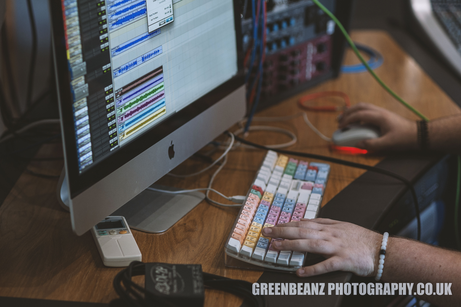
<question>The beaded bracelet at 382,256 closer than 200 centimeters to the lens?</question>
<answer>Yes</answer>
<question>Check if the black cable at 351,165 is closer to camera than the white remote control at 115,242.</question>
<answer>No</answer>
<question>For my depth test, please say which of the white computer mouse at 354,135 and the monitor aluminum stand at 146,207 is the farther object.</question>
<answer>The white computer mouse</answer>
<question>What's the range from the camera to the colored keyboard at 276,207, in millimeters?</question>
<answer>Roughly 1133 millimeters</answer>
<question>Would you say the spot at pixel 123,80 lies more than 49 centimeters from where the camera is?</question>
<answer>Yes</answer>
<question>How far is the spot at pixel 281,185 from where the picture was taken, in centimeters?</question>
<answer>Roughly 119.9 centimeters</answer>
